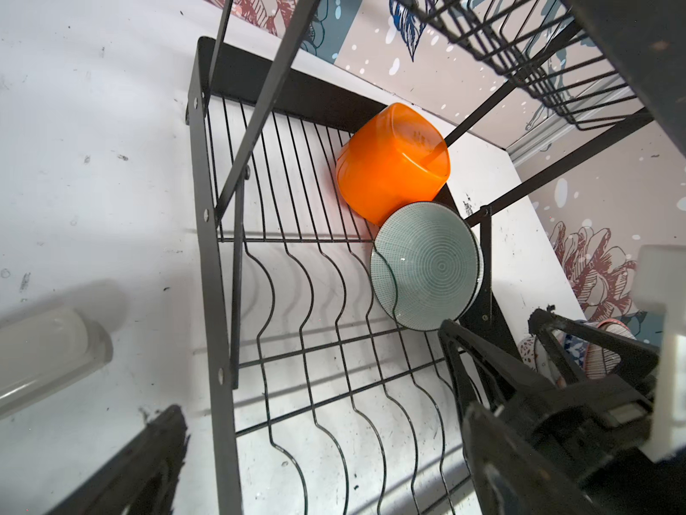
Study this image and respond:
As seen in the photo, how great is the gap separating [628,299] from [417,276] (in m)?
0.589

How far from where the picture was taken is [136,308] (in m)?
0.192

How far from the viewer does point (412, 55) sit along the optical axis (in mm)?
530

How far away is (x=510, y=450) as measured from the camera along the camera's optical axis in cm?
7.7

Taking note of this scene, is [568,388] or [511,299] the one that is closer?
[568,388]

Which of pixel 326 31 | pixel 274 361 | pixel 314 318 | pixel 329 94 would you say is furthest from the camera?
pixel 326 31

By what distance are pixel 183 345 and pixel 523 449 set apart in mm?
201

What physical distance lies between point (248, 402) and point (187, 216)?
147 millimetres

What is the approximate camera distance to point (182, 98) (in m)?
0.277

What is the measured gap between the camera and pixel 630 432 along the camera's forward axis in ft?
0.472

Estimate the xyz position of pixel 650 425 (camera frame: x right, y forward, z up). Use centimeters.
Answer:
(14.6, 15.0, -7.5)

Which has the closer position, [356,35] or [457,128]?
[457,128]

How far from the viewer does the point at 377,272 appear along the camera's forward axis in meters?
0.309

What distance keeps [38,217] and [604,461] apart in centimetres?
33.7

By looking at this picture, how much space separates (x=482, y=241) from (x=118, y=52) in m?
0.404

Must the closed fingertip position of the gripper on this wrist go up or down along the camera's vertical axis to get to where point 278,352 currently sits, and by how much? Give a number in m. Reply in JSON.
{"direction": "down", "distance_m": 0.022}

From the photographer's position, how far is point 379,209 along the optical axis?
306 millimetres

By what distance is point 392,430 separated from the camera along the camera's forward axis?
0.851 ft

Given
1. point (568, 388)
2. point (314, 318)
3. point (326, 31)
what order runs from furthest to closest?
point (326, 31)
point (314, 318)
point (568, 388)

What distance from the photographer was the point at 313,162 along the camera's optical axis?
0.331 m

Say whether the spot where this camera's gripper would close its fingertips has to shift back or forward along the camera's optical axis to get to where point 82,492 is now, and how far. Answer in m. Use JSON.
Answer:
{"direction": "back", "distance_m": 0.036}

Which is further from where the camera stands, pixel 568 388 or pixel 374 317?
pixel 374 317

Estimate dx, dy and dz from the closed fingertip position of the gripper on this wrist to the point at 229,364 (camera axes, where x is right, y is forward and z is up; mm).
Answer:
(-58, 68, -8)

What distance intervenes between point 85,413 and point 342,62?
556 mm

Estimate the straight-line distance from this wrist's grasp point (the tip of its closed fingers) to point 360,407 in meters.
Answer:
0.172

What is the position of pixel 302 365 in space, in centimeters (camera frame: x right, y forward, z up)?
(-3.4, 23.6, -8.2)

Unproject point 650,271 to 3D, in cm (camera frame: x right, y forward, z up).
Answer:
(14.3, 14.5, -0.6)
